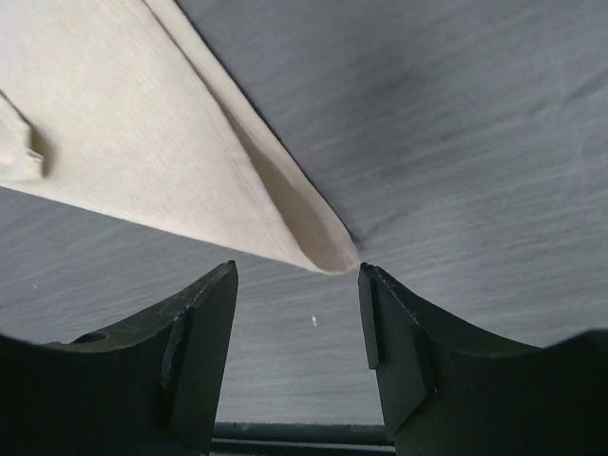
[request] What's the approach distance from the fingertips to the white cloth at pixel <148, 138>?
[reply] It's 107 millimetres.
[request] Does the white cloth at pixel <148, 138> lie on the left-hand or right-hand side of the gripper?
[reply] Left, that's it.
